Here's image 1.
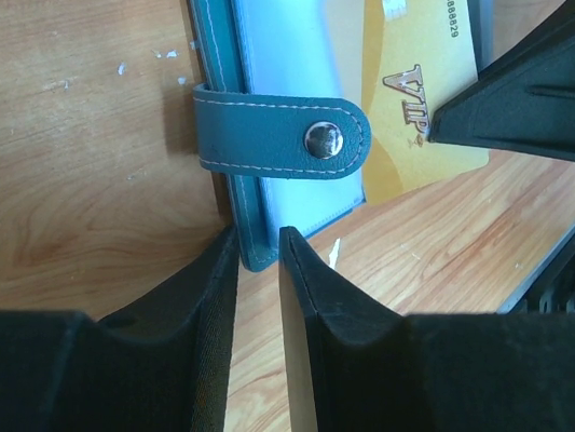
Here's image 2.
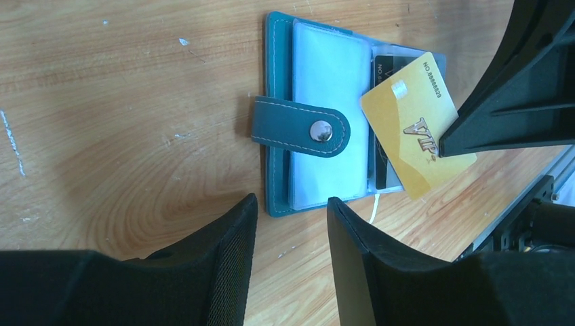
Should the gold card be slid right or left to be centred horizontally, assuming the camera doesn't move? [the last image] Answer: left
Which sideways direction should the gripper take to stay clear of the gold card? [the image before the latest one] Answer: left
